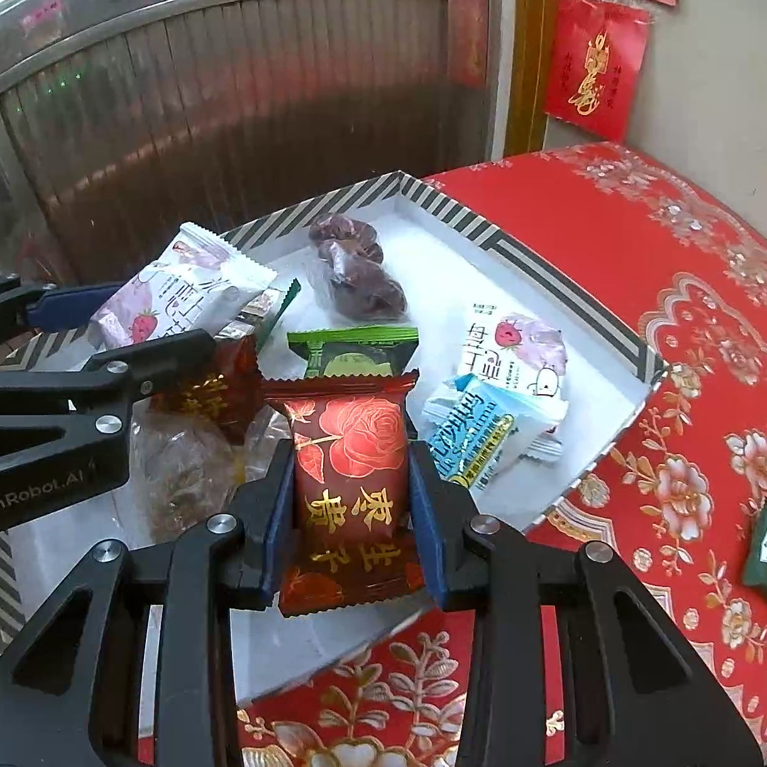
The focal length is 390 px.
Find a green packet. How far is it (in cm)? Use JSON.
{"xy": [356, 351], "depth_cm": 16.6}
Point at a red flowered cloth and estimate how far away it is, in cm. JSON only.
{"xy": [661, 234], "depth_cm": 27.3}
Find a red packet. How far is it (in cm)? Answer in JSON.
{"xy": [591, 101], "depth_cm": 44.5}
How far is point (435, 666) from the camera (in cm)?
11.1
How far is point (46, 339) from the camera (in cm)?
18.8
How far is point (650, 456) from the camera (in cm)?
15.2
